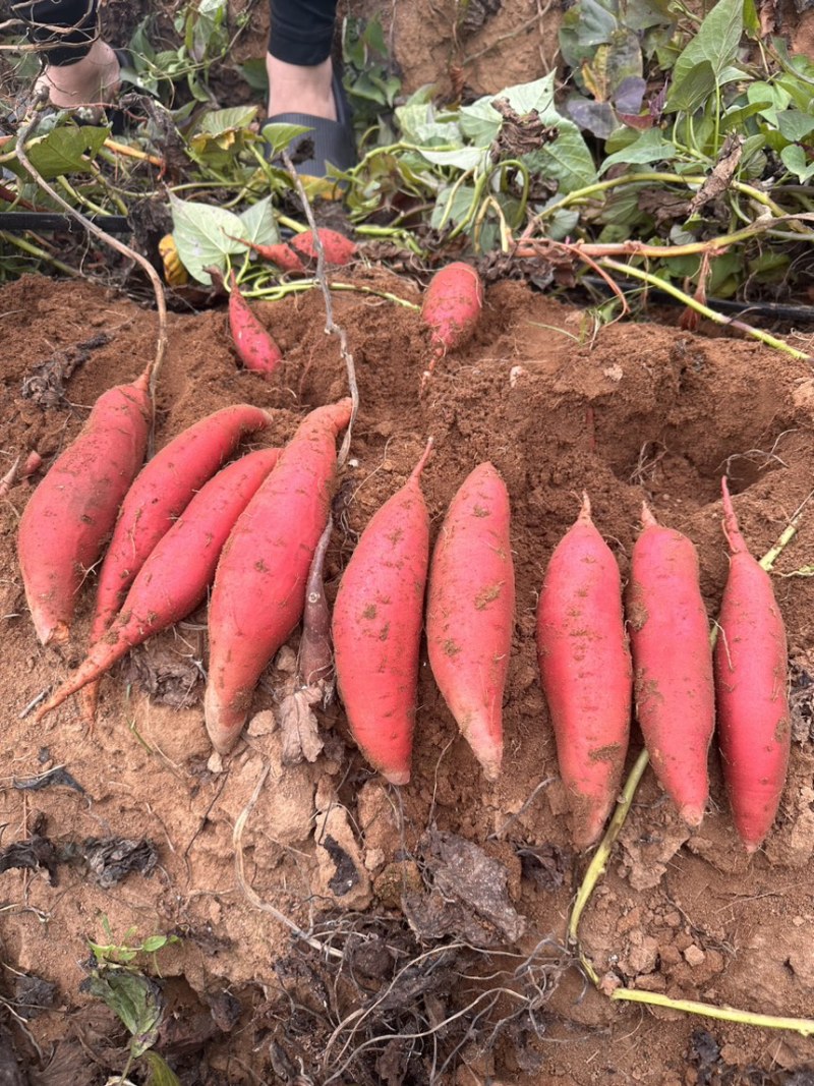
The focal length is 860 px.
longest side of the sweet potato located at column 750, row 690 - 19.2 centimeters
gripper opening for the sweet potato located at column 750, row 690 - 3.6 centimeters
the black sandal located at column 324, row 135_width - 10.3 centimeters
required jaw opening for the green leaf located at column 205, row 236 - 7.1 centimeters
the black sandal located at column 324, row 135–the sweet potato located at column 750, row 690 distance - 63.9 centimeters
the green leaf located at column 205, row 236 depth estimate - 65.4 centimeters
